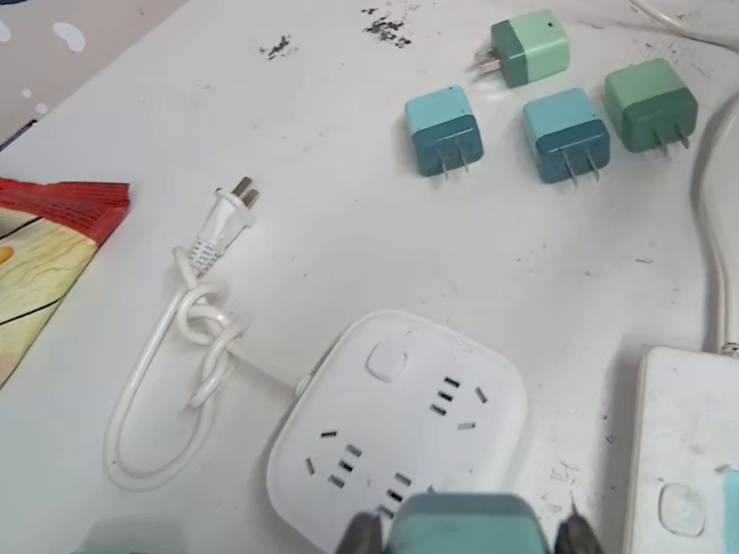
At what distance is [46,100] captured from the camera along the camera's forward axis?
0.552 m

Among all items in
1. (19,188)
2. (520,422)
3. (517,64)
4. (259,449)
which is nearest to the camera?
(520,422)

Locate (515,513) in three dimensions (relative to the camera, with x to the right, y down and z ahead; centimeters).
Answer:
(2.3, 3.3, 9.1)

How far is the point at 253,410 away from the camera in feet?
1.067

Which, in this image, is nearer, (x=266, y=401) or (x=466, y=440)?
(x=466, y=440)

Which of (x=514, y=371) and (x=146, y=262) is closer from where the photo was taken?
(x=514, y=371)

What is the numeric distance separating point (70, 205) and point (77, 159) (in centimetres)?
8.0

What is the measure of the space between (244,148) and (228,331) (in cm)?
15.7

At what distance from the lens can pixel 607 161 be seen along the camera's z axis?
0.325m

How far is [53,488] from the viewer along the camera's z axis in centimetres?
34.0

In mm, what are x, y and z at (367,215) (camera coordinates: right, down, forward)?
(2, -37, 368)

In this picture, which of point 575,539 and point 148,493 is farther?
point 148,493

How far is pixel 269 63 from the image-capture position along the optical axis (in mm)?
480

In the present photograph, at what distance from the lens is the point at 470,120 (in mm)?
347

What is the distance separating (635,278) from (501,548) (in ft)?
0.795

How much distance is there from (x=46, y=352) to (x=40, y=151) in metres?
0.187

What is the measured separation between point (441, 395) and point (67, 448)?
20.7cm

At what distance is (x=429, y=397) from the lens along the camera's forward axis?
263mm

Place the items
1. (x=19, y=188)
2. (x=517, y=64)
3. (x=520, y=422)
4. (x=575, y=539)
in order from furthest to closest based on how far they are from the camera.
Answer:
(x=19, y=188)
(x=517, y=64)
(x=520, y=422)
(x=575, y=539)

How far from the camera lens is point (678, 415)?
0.225 m

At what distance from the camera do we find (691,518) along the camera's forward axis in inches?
8.15

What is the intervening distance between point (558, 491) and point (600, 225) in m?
0.133

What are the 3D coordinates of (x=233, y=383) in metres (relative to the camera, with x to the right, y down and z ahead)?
(-0.068, 0.050, 0.337)
